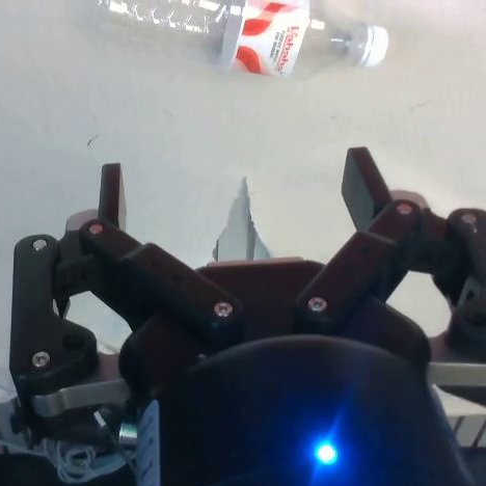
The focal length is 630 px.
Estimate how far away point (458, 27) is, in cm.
52.6
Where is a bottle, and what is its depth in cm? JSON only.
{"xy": [261, 36], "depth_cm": 47.2}
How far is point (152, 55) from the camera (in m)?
0.547
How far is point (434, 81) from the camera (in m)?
0.559
